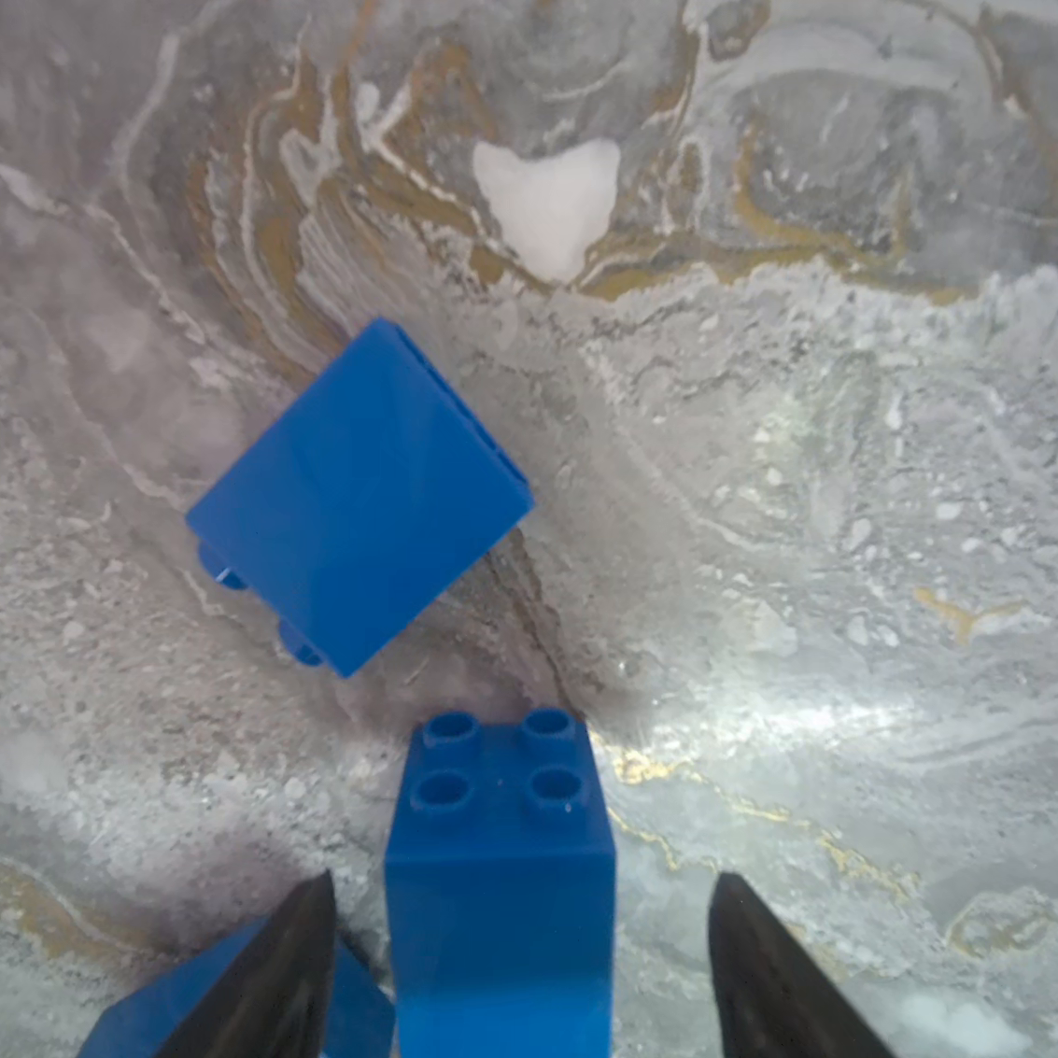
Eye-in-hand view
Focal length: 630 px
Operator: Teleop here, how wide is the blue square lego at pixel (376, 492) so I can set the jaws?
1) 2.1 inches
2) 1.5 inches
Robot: 2
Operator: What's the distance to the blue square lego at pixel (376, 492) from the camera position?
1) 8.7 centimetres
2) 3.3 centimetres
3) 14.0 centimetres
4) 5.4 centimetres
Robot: 1
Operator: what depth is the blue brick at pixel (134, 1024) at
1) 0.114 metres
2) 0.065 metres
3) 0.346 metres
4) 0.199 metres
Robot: 1
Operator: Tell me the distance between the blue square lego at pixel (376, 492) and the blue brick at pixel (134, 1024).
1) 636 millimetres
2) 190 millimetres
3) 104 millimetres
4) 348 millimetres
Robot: 3
